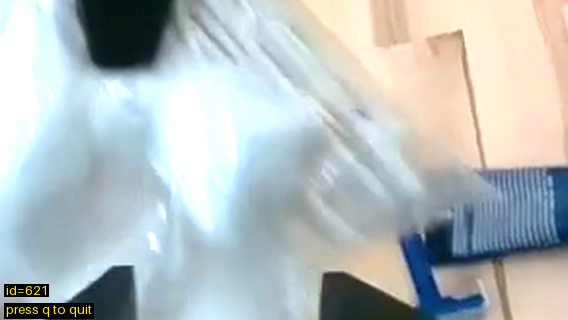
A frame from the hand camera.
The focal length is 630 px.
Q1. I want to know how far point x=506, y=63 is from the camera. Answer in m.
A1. approximately 0.325 metres

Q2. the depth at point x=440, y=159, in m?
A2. approximately 0.316 metres

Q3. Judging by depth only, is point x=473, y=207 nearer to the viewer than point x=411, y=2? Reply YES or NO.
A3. YES

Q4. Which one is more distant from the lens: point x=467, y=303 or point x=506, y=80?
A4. point x=506, y=80

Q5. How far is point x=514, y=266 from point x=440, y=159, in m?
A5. approximately 0.059 metres

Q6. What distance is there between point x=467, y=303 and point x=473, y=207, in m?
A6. approximately 0.042 metres

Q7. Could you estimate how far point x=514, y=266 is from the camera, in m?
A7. approximately 0.287 metres

